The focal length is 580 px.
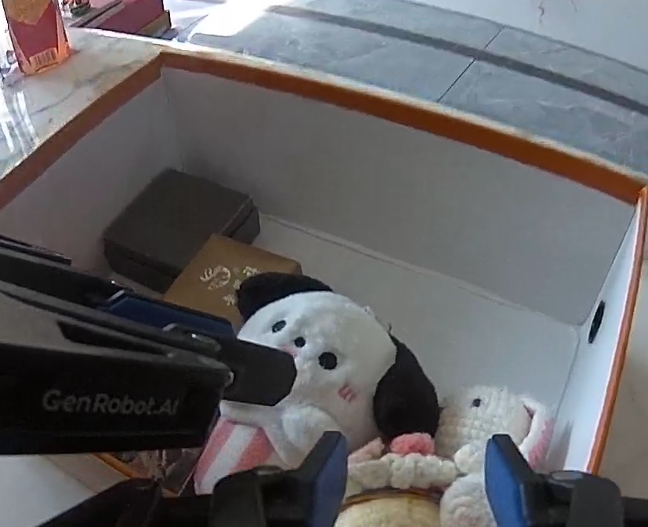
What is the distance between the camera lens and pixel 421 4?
1.623m

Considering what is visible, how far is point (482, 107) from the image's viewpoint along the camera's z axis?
1.244 meters

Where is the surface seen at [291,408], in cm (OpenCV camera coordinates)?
(-1.4, 5.7, 22.6)

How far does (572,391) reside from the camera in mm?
275

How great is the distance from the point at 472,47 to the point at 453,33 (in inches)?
3.60

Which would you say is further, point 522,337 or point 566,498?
point 522,337

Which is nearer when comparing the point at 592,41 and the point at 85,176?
the point at 85,176

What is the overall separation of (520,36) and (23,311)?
64.14 inches

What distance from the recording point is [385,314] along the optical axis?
342mm

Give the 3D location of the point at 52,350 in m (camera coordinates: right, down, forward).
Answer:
(-0.045, 0.013, 0.087)

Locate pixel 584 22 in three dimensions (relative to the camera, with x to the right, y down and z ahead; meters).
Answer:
(0.681, -0.675, 1.393)

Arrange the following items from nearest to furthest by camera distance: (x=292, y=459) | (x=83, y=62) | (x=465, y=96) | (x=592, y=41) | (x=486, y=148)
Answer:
(x=292, y=459), (x=486, y=148), (x=83, y=62), (x=465, y=96), (x=592, y=41)

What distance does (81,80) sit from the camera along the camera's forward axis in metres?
0.573

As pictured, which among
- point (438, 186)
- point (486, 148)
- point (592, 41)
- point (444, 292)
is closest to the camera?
point (486, 148)

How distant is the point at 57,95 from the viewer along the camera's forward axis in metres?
0.555

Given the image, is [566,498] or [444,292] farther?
[444,292]

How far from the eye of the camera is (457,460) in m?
0.204

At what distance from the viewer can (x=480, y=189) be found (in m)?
0.297

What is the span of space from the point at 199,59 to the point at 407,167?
0.143 metres

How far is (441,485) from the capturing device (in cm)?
19.8

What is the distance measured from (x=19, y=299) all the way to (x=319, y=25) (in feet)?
5.213

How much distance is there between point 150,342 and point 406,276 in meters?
0.255

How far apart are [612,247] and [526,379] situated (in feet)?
0.288
